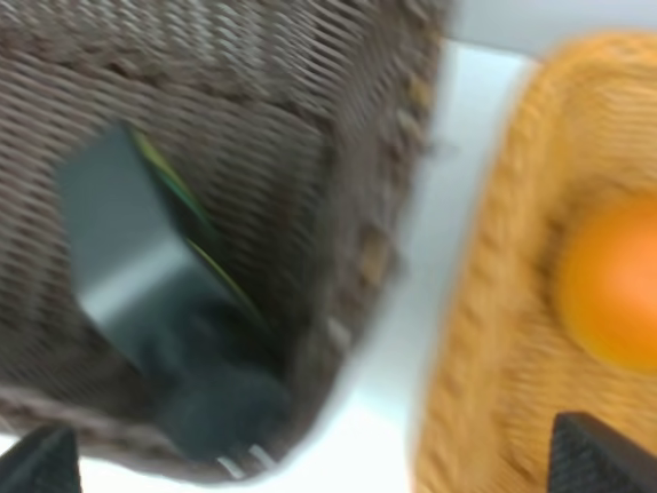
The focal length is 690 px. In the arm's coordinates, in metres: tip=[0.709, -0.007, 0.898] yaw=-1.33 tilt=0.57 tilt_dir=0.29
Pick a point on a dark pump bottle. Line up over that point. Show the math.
Dark pump bottle: at (152, 297)
Where the gripper would land: (314, 434)
Offset right in the picture ≈ -0.049 m
Offset up in the picture ≈ 0.042 m
Picture right, in the arm's axes = (cos(yaw), sin(yaw)) = (cos(-1.33), sin(-1.33)) = (0.238, -0.971)
Picture up, in the arm's axes = (-sin(yaw), cos(yaw)) = (0.971, 0.238)
Move = offset right × picture right + offset up × picture up = -0.049 × (0.238, -0.971) + 0.042 × (0.971, 0.238) = (0.029, 0.058) m
New position = tip + move = (0.709, -0.007) + (0.029, 0.058) = (0.738, 0.051) m
Length of the move = √(0.029² + 0.058²) = 0.065 m
Lined up before moving (within 0.02 m)? 0.065 ≥ 0.02, so no
